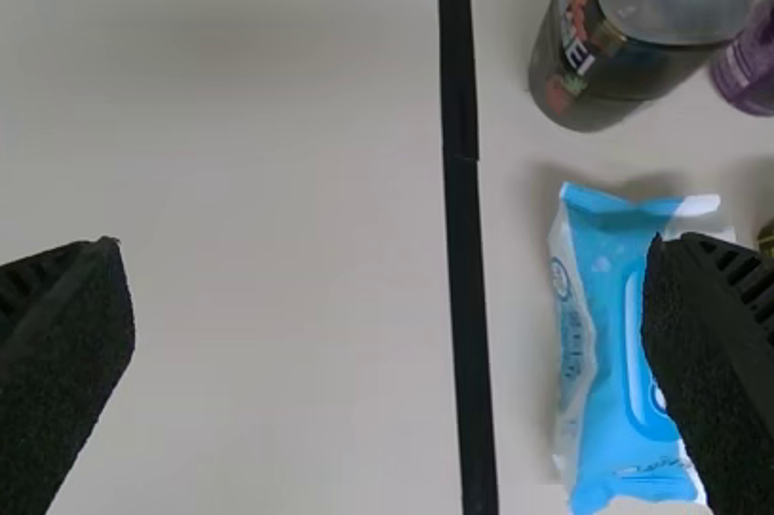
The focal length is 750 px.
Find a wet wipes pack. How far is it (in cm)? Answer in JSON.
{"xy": [619, 447], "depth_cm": 32.3}
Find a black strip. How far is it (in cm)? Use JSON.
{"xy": [459, 86], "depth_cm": 40.7}
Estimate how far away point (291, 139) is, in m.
0.39
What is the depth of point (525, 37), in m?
0.42
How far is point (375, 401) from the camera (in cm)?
36.4
